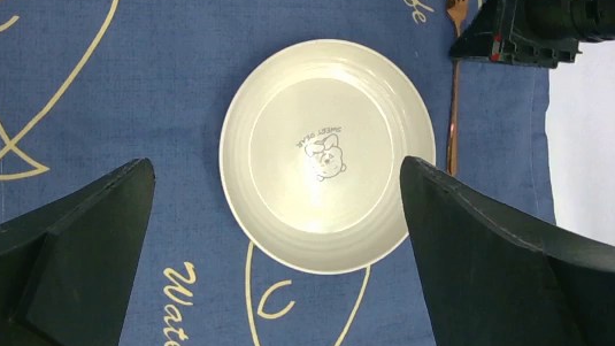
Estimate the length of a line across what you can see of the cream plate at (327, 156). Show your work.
Physical span ~ 19.6 cm
Opposite edges: (283, 263), (364, 47)
Span in the image = sqrt((364 - 283)**2 + (263 - 47)**2) = 231 px
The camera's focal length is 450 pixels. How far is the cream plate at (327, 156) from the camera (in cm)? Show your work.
Depth = focal length * physical span / span in the image = 450 * 19.6 / 231 = 38.2 cm
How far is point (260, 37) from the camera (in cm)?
39.3
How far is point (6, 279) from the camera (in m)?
0.070
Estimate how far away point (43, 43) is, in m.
0.344
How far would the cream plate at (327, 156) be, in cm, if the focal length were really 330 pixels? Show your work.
Depth = focal length * physical span / span in the image = 330 * 19.6 / 231 = 28.0 cm
